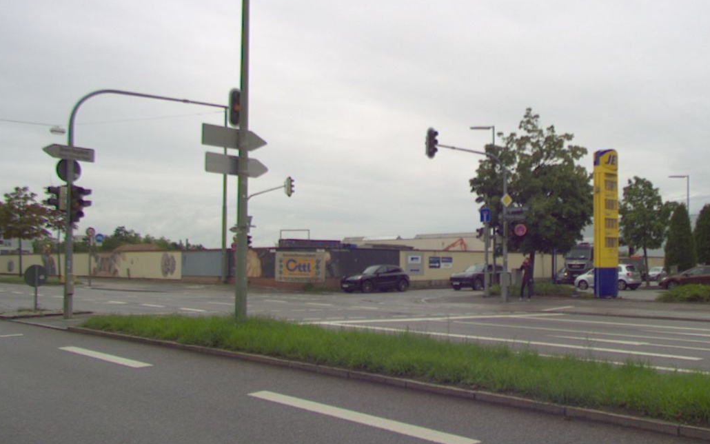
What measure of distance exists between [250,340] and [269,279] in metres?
32.9

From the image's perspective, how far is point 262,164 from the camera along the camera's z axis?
12483 millimetres

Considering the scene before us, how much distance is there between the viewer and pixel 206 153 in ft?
38.6

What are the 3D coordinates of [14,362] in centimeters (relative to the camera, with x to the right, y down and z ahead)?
(-487, 199, 1043)

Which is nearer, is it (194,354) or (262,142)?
(194,354)

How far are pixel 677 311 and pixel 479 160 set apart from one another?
1355 centimetres

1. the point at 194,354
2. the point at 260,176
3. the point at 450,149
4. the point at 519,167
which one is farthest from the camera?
the point at 519,167

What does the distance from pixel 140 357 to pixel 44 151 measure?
28.0 feet

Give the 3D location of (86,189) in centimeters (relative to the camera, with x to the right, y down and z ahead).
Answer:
(-659, -75, 1793)

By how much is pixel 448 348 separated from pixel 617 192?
21.3 metres

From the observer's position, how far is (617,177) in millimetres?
27413

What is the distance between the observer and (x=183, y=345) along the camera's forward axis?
36.7 feet

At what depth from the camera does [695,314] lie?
1966 centimetres

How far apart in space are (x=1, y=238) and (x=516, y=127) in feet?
149

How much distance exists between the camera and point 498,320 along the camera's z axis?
693 inches

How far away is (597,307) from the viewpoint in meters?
22.9

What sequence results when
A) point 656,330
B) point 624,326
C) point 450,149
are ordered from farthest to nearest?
1. point 450,149
2. point 624,326
3. point 656,330

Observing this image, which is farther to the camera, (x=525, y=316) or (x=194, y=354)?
(x=525, y=316)

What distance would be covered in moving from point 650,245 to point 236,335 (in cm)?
3652

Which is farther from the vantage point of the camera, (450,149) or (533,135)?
(533,135)

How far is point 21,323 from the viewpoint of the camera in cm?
1708

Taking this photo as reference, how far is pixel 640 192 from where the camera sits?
42.0m

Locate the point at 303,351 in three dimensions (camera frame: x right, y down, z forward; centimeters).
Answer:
(-66, 167, 916)
